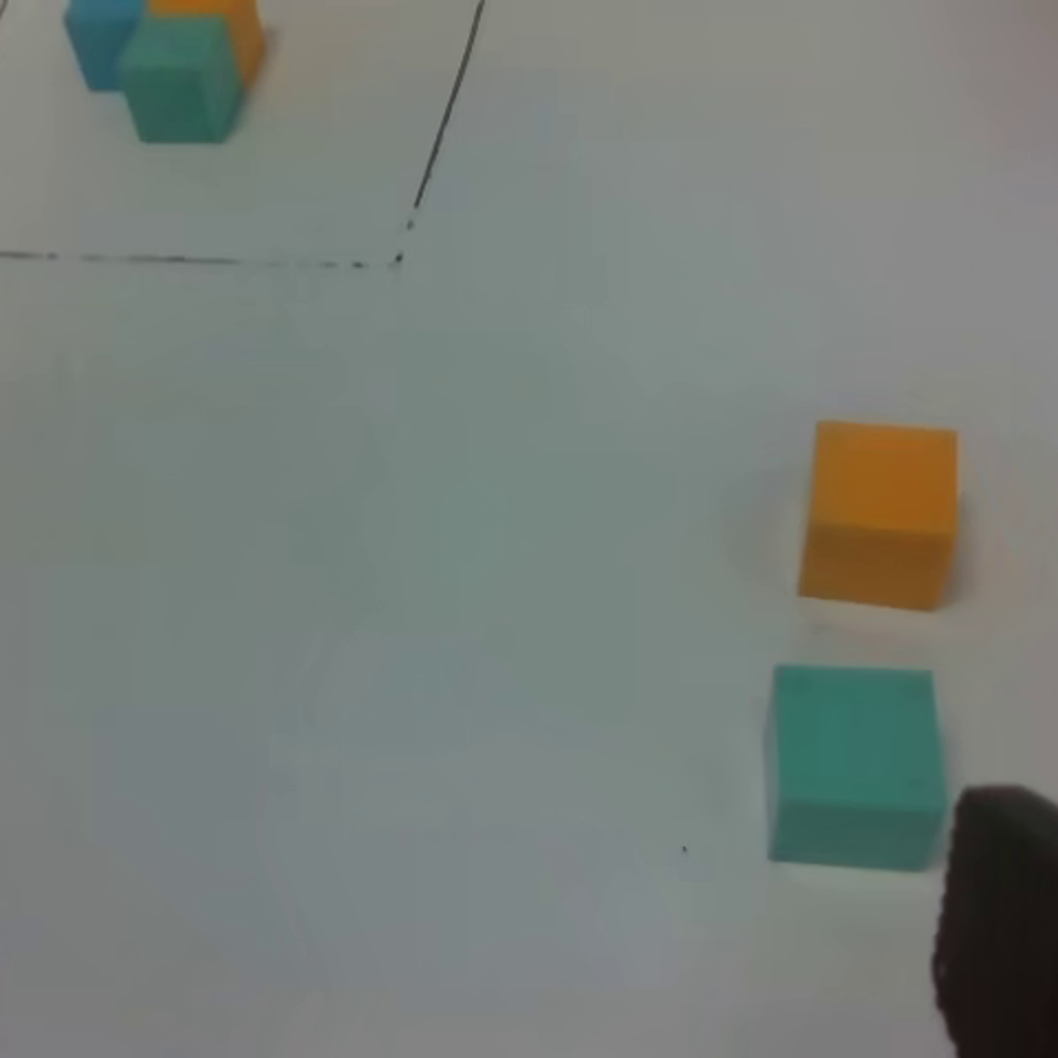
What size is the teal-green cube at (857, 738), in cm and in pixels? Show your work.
Physical size: about 5.1 cm
Endpoints: (857, 668), (857, 865)
Apparent size = 865 - 668 = 197 px
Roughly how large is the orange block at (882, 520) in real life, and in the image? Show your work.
Physical size: about 5.3 cm
Endpoints: (873, 602), (894, 427)
Apparent size = sqrt((894 - 873)^2 + (602 - 427)^2) = 176 px
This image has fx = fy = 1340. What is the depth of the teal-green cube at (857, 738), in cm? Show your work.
Depth = focal length * physical size / apparent size = 1340 * 5.1 / 197 = 34.7 cm
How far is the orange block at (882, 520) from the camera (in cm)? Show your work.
Depth = focal length * physical size / apparent size = 1340 * 5.3 / 176 = 40.4 cm
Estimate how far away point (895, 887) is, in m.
0.357
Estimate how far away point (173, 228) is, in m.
0.567
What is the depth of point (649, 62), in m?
0.602
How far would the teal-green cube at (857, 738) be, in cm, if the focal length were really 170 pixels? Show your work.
Depth = focal length * physical size / apparent size = 170 * 5.1 / 197 = 4.4 cm
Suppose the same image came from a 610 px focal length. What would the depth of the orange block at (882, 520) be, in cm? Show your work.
Depth = focal length * physical size / apparent size = 610 * 5.3 / 176 = 18.4 cm
